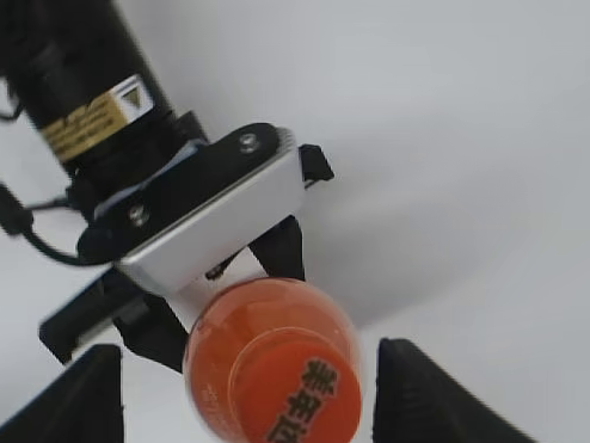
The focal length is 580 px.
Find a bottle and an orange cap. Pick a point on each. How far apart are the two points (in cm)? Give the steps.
Bottle: at (271, 373), depth ~ 13.3 cm
Orange cap: at (297, 400), depth ~ 13.2 cm
Offset across the image ~ 0.8 cm
Depth offset = 13.3 - 13.2 = 0.1 cm
Distance = sqrt(offset across the image**2 + depth offset**2) = sqrt(0.8**2 + 0.1**2) = 0.8 cm
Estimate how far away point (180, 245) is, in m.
0.20
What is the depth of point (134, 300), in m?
0.28
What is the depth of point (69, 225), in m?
0.37
